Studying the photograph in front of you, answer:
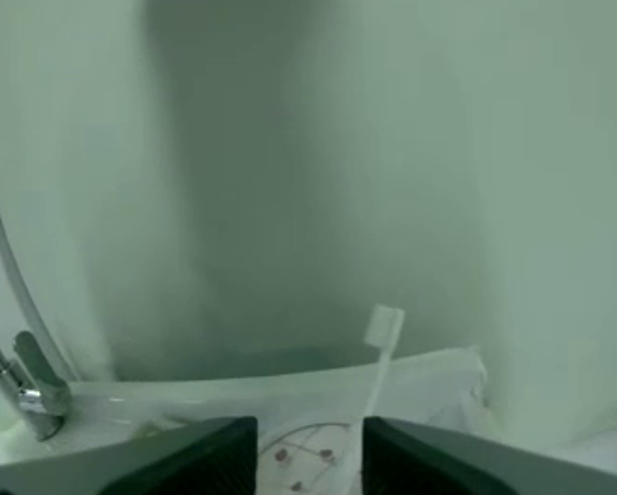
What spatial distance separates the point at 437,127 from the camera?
281mm

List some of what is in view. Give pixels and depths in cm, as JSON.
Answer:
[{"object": "white toothbrush", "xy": [386, 330], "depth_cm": 34.7}]

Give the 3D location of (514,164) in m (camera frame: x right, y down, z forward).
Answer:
(0.228, -0.096, 0.275)

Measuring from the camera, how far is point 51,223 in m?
0.401

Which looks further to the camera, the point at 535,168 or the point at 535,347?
the point at 535,347

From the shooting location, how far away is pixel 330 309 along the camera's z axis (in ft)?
1.154

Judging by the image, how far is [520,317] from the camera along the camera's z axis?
0.313 m

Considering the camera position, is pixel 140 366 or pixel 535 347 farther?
pixel 140 366

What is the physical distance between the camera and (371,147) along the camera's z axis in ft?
0.977

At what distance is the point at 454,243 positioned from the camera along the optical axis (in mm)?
307

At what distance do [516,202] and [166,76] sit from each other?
17.45 inches

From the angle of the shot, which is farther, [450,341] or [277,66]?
[450,341]

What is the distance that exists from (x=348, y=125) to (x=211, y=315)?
0.998 feet

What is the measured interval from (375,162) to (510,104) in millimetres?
167

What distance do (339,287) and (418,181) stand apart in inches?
6.00

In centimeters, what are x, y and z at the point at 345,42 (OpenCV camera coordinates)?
(4.0, -22.1, 27.4)

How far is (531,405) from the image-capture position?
336 millimetres

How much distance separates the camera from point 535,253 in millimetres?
293
